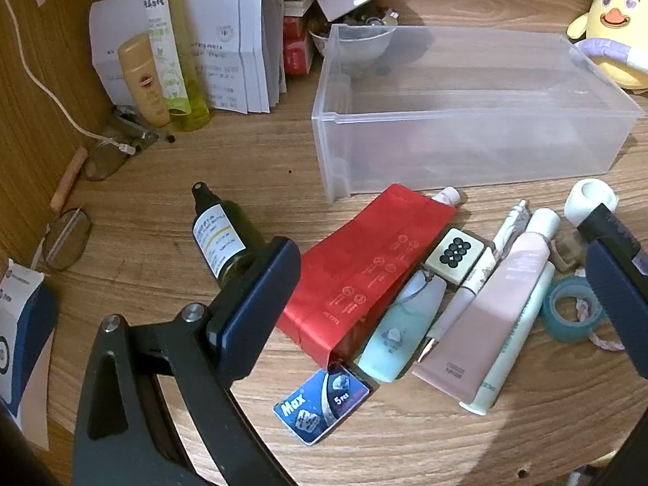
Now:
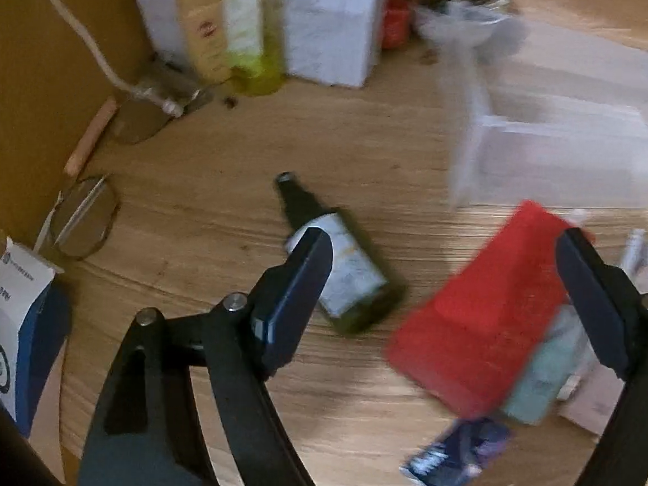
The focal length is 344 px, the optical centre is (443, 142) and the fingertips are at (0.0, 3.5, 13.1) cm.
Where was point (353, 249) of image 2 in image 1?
[227, 228]
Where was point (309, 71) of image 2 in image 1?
[229, 104]
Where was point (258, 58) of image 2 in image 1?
[186, 100]
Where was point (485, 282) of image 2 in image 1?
[337, 253]
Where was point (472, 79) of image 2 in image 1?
[320, 88]
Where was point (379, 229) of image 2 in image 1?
[272, 221]
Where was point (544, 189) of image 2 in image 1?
[421, 174]
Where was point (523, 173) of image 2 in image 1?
[399, 162]
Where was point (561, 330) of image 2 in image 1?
[413, 294]
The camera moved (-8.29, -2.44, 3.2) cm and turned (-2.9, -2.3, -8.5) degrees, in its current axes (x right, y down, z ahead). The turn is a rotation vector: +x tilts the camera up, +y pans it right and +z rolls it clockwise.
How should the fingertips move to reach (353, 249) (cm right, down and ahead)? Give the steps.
Match in image 1: (227, 228)
Lens distortion: too large to triangulate
Depth by eye ≈ 14.1 cm
Right of the camera ≈ -3.9 cm
Down from the camera ≈ 4.6 cm
From the fingertips = (right, down, depth) − fingertips = (-3.9, 4.6, 14.1) − (0.0, 3.5, 13.1) = (-3.9, 1.1, 1.0) cm
Would the fingertips close on that exact spot? maybe
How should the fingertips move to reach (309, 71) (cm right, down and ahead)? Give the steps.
Match in image 1: (229, 104)
Lens distortion: too large to triangulate
Depth by eye ≈ 28.1 cm
Right of the camera ≈ -11.7 cm
Down from the camera ≈ -6.2 cm
From the fingertips = (right, down, depth) − fingertips = (-11.7, -6.2, 28.1) − (0.0, 3.5, 13.1) = (-11.7, -9.7, 15.0) cm
Would the fingertips close on that exact spot? no
